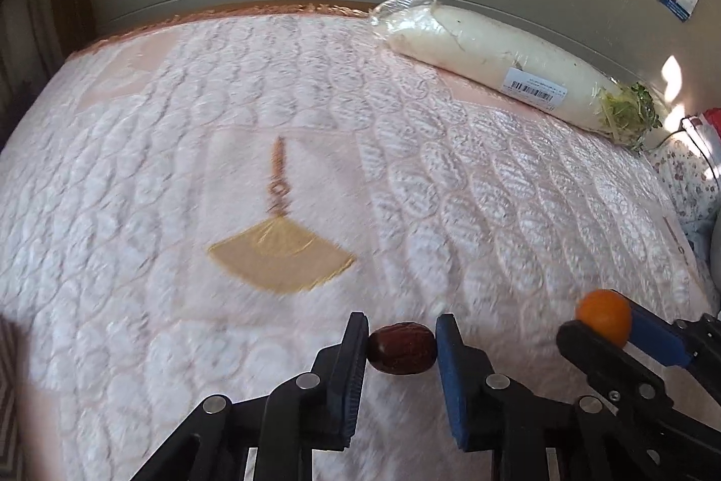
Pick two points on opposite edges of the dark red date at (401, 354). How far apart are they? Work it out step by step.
Physical span ≈ 2.1 cm
Edges: (401, 322), (401, 375)
Span in pixels = 375 - 322 = 53 px
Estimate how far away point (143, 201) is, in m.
0.140
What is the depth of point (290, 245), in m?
0.153
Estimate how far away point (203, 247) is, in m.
0.140
